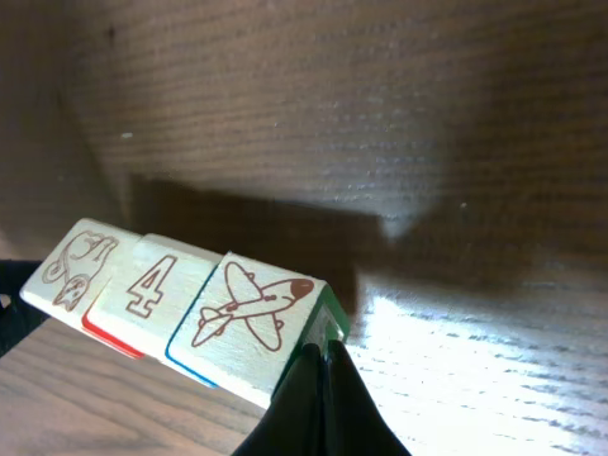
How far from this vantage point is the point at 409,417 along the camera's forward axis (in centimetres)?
11.9

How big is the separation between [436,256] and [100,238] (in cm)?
9.8

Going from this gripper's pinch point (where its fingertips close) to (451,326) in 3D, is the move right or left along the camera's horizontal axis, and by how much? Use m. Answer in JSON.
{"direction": "right", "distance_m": 0.038}

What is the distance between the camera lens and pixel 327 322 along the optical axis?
0.335ft

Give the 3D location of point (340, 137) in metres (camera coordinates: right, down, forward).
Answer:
(0.010, -0.025, 0.112)

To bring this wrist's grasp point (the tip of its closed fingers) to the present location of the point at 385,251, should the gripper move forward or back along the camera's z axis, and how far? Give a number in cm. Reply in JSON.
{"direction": "forward", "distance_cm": 1.8}

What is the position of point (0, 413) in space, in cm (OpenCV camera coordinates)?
(-16.8, 10.3, 22.9)

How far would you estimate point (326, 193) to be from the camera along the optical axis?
0.386 feet

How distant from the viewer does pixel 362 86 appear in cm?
10.7

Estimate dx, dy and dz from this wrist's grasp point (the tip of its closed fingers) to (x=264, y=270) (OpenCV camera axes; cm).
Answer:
(-1.2, -2.4, 0.9)

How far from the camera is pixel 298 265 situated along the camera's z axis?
0.126 meters

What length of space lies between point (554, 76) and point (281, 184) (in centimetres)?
7.4

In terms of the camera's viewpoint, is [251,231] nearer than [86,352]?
Yes

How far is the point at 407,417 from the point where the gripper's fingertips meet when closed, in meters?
0.043

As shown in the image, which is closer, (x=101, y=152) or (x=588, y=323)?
(x=588, y=323)

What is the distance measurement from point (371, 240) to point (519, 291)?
0.129 feet

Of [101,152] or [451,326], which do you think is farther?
[101,152]

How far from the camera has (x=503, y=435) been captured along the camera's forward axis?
0.108m

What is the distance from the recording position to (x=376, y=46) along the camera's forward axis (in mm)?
104

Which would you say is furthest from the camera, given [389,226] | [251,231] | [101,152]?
[101,152]

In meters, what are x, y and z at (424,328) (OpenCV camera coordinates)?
(0.033, 0.028, 0.112)

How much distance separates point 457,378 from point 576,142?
6.6 centimetres

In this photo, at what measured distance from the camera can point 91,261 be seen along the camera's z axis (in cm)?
12.1

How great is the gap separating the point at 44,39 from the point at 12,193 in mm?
70

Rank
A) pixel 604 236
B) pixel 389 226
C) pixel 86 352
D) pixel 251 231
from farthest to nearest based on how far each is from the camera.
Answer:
pixel 86 352, pixel 251 231, pixel 389 226, pixel 604 236

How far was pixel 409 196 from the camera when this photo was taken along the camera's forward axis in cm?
10.8

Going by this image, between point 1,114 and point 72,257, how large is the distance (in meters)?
0.099
